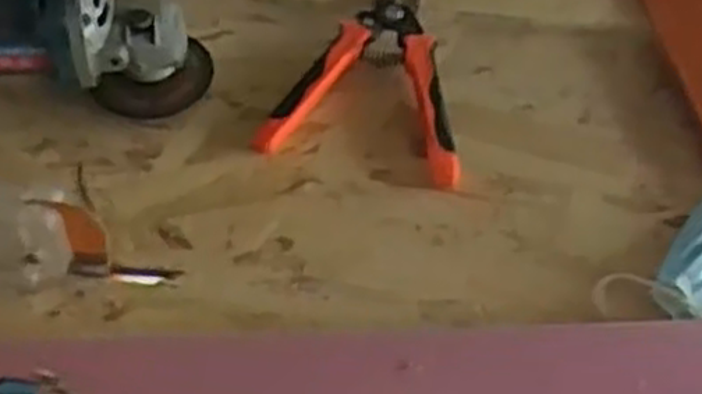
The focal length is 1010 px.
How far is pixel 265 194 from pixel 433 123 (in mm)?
126

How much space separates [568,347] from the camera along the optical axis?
60.5cm

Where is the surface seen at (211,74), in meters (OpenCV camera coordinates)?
(-0.098, -0.086, 0.711)

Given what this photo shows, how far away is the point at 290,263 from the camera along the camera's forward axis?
0.636 metres

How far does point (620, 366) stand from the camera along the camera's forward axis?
23.36 inches

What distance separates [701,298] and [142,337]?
0.338m

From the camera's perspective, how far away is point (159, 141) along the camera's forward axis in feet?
2.256

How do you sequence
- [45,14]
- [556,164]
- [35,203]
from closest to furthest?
1. [35,203]
2. [45,14]
3. [556,164]

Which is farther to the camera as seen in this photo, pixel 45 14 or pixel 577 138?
pixel 577 138

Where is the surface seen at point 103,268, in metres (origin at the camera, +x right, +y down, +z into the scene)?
(-0.153, 0.044, 0.625)

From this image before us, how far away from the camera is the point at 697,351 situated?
0.608 metres

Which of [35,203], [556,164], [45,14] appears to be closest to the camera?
[35,203]

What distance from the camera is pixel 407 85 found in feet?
2.387

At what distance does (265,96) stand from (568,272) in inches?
9.78

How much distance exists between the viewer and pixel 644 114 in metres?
0.732

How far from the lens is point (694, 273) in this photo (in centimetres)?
62.1

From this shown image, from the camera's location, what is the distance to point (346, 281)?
0.632 m

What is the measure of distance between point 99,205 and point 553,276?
29.5 cm

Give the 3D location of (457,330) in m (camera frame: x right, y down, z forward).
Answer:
(0.065, 0.081, 0.613)

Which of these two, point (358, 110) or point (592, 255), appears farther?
point (358, 110)

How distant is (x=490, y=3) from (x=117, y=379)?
1.362 feet

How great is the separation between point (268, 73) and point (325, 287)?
19.2 centimetres

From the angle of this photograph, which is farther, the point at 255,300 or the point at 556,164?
the point at 556,164
